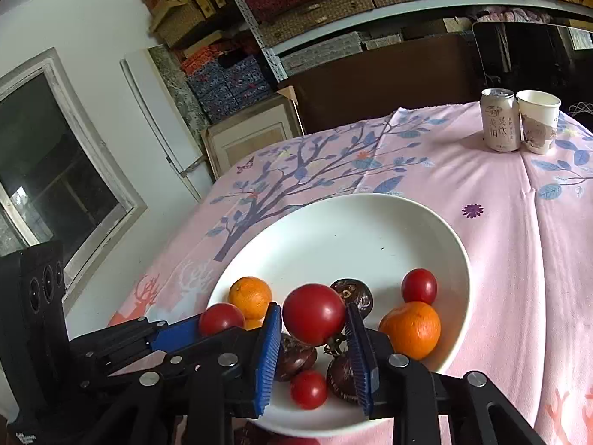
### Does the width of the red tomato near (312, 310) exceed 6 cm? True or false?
false

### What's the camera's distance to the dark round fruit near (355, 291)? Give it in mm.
Roughly 213 mm.

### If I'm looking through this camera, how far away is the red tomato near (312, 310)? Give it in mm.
111 mm.

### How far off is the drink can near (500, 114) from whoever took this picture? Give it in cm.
That's 27 cm.

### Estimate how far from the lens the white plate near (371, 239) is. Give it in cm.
Depth: 28 cm.

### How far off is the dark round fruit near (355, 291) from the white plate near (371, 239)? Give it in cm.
Approximately 9 cm.

